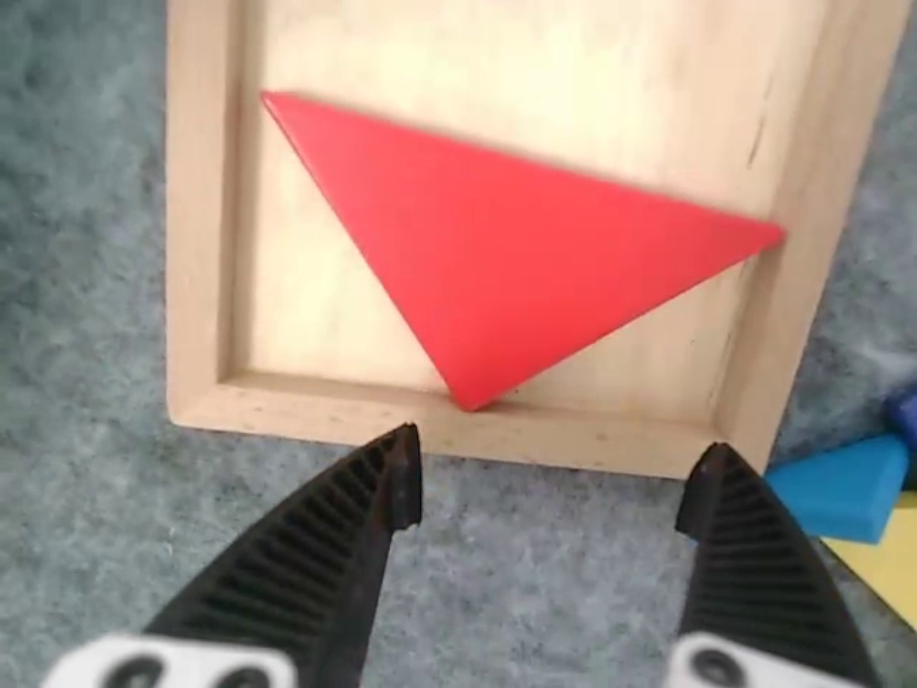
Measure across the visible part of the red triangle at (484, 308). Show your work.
Physical span ~ 4.8 cm
Endpoints: (459, 404), (524, 159)
Apparent span = sqrt((524 - 459)**2 + (404 - 159)**2) = 253 px
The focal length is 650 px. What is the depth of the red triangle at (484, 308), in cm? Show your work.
Depth = focal length * physical span / apparent span = 650 * 4.8 / 253 = 12.3 cm
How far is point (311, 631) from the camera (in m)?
0.080
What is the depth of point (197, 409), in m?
0.125
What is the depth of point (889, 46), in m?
0.116
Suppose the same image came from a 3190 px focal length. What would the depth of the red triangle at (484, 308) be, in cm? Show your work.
Depth = focal length * physical span / apparent span = 3190 * 4.8 / 253 = 60.5 cm
